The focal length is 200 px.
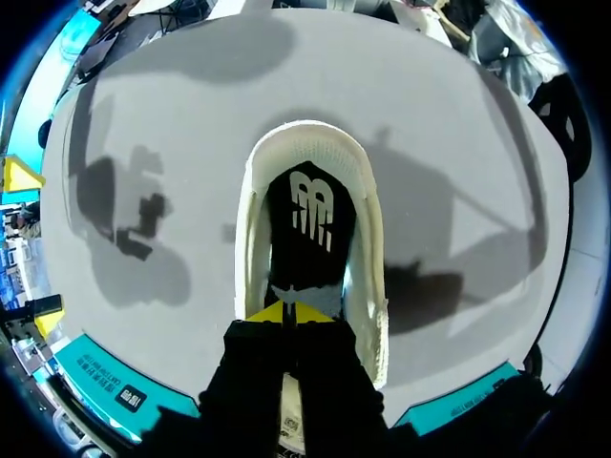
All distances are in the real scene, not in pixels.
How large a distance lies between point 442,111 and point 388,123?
8.6 cm

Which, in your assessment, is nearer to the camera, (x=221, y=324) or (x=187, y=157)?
(x=187, y=157)

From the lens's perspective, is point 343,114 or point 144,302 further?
point 144,302

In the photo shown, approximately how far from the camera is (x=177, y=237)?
0.19 metres

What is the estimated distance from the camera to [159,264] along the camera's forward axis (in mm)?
195

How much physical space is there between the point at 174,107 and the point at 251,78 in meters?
0.10

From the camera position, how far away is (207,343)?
20.5 cm

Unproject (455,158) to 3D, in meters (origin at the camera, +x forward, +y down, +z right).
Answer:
(0.167, -0.078, 0.180)

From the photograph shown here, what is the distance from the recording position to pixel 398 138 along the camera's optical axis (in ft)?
0.56

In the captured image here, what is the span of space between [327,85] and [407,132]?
3.68 inches

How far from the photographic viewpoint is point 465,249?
7.04 inches

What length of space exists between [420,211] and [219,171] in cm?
20.4

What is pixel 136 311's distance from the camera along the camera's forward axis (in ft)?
0.68

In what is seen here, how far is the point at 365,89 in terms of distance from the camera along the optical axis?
0.539 ft

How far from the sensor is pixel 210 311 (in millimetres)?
199

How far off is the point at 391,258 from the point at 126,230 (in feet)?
1.04

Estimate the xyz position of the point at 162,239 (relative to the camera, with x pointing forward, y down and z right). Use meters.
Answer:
(0.191, 0.013, -0.151)

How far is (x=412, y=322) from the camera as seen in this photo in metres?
0.19

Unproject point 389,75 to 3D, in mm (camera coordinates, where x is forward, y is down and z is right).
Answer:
(160, -168, 103)

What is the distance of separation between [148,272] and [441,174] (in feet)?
1.18
